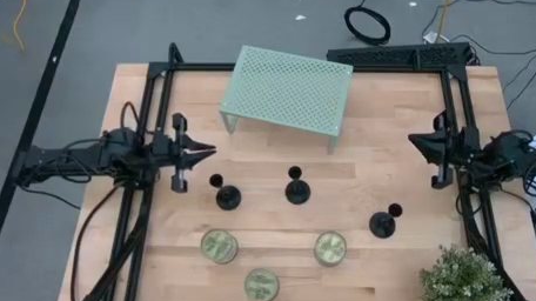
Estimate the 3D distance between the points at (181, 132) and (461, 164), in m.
0.639
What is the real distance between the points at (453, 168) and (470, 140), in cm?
6.8
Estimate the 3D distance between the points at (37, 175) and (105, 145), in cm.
28.5
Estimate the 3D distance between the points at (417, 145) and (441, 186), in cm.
9.9
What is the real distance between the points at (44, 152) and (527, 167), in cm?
110.9
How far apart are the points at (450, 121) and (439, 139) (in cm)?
5.4
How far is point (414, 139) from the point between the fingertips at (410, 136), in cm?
1.0
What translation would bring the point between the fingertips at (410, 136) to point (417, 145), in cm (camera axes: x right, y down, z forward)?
1.6, 1.8, 0.2
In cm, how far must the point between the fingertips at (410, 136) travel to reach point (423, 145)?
3.2
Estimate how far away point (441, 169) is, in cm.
80.3
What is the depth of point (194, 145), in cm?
86.1
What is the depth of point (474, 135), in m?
0.767
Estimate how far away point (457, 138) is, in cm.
81.9
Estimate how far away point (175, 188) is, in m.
0.819
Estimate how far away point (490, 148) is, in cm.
79.2
